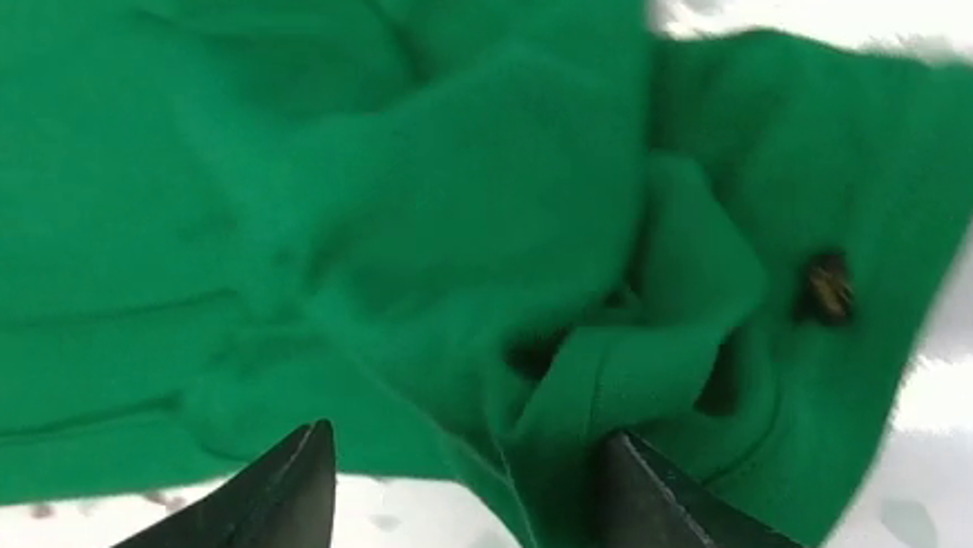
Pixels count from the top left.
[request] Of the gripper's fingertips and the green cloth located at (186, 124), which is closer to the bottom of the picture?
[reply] the gripper's fingertips
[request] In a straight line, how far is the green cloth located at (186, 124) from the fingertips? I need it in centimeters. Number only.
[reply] 13.4
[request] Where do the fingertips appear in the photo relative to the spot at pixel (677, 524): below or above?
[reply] above
